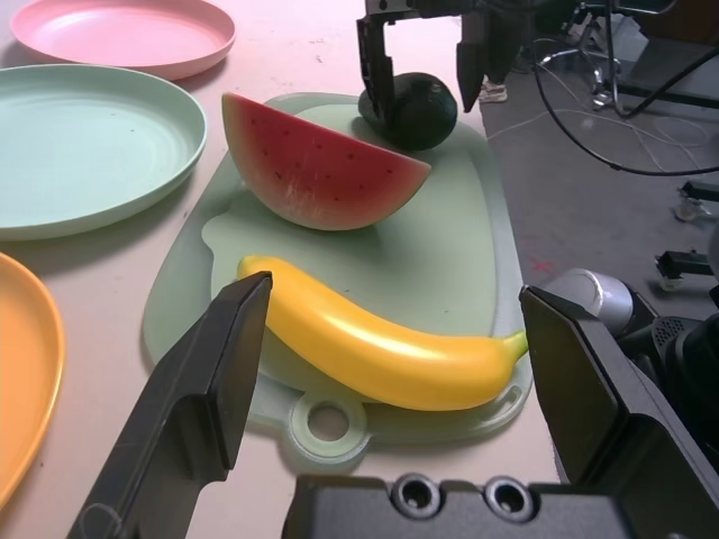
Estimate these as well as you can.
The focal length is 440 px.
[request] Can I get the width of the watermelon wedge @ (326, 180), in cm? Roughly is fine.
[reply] 6 centimetres
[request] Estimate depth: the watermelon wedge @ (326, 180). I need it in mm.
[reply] 272 millimetres
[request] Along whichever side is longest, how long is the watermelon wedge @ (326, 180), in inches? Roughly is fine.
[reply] 5 inches
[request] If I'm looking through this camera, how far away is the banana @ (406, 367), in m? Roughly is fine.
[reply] 0.19 metres
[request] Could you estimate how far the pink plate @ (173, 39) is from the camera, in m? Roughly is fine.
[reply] 0.46 metres
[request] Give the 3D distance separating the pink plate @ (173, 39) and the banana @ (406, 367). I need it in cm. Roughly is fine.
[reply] 45 centimetres
